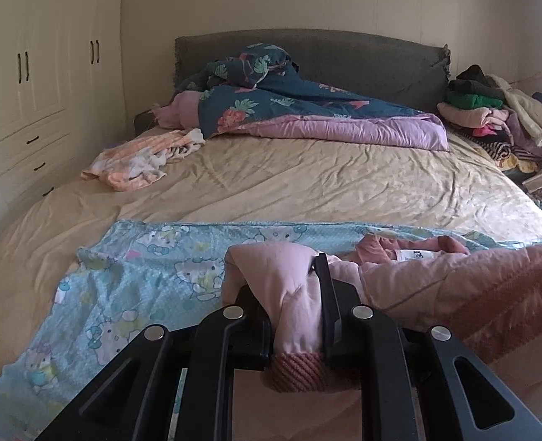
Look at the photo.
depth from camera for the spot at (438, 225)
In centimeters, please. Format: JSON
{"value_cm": 53.3}
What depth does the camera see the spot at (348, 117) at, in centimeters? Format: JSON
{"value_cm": 106.9}
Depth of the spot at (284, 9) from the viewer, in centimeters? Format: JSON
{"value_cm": 150.9}
